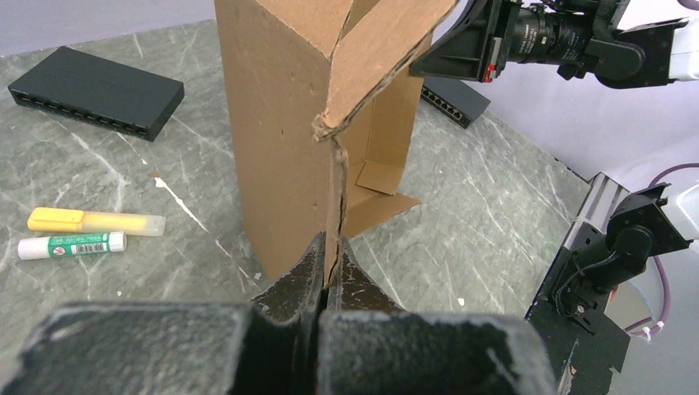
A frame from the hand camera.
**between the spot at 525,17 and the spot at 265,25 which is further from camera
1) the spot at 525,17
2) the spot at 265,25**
1

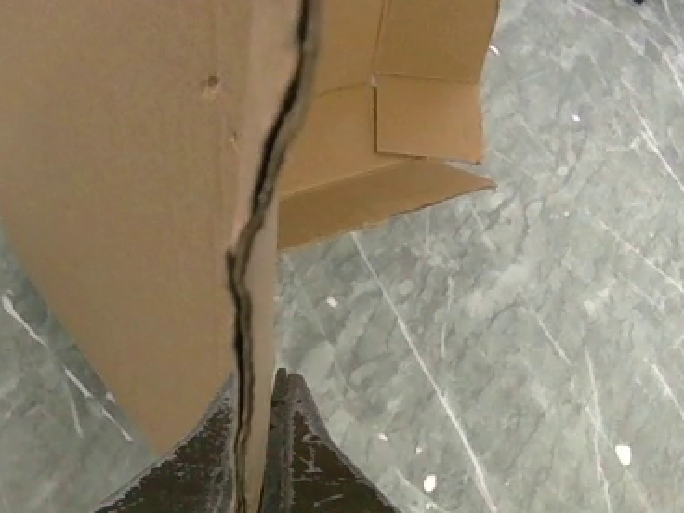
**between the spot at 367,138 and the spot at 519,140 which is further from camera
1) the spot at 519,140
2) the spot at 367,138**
1

